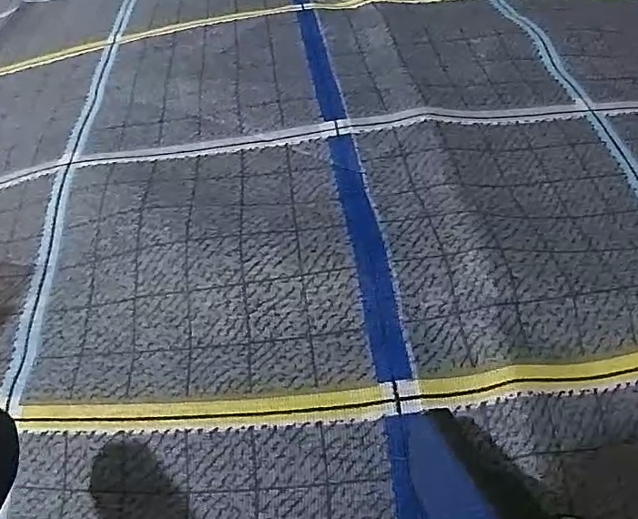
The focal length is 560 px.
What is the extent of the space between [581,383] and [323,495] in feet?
0.233

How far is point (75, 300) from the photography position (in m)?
0.163

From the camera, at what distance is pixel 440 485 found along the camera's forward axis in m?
0.100

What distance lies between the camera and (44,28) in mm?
314

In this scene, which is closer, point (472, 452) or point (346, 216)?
point (472, 452)

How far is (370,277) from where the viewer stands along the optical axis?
15.9 cm

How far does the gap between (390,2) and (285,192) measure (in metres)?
0.152

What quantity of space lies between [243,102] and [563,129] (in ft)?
0.423

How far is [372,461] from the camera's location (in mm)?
125

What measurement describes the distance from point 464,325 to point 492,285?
16 mm

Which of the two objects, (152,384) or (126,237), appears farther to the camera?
(126,237)

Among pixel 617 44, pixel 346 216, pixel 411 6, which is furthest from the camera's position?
pixel 411 6

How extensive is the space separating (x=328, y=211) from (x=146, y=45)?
164 mm

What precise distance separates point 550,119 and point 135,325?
0.548 ft

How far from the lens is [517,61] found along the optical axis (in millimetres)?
228

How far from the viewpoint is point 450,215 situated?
172mm

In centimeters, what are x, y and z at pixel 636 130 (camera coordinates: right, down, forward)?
(12.8, -4.9, 19.3)

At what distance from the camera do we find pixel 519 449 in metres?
0.123

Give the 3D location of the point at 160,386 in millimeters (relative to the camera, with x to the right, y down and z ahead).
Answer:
(-41, 34, 142)

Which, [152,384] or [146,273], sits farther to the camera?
[146,273]

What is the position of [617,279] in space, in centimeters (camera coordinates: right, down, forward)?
(9.0, 0.6, 15.1)

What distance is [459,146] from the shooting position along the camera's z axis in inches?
7.59

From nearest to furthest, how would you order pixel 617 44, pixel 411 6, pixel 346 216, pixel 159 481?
pixel 159 481 < pixel 346 216 < pixel 617 44 < pixel 411 6
